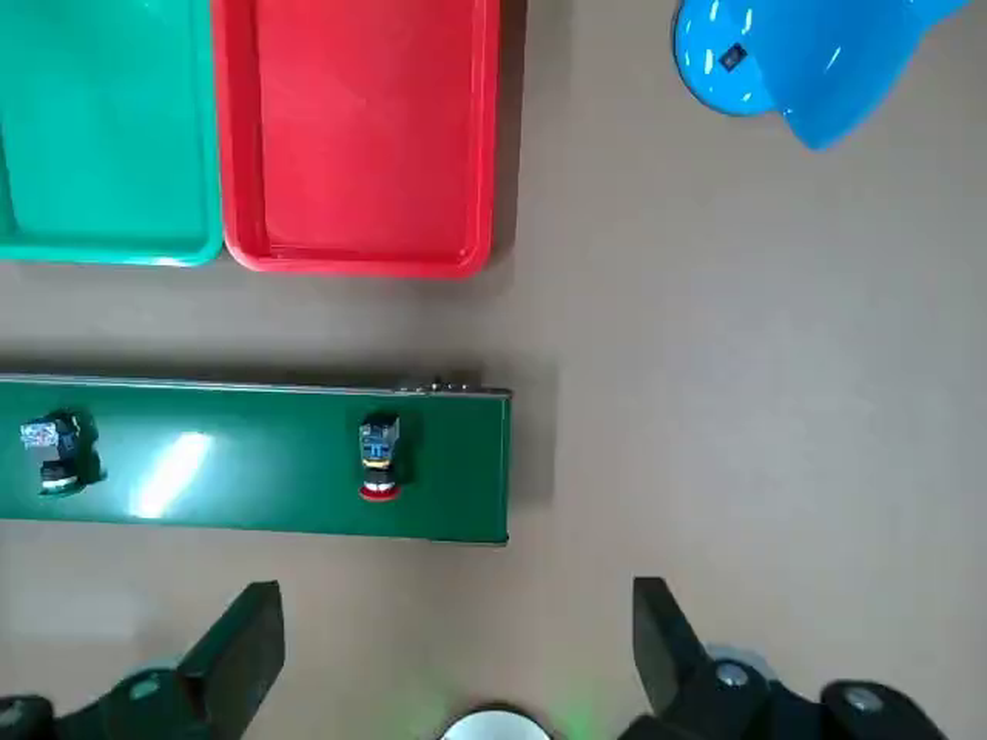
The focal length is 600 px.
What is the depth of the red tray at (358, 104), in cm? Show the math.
Actual span ≈ 25.8 cm
Opposite edges: (221, 138), (494, 138)
Apparent span = 494 - 221 = 273 px
Depth = focal length * actual span / apparent span = 600 * 25.8 / 273 = 56.7 cm
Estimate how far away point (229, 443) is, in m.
0.59
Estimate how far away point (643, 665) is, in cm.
12.8
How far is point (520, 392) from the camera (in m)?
0.64
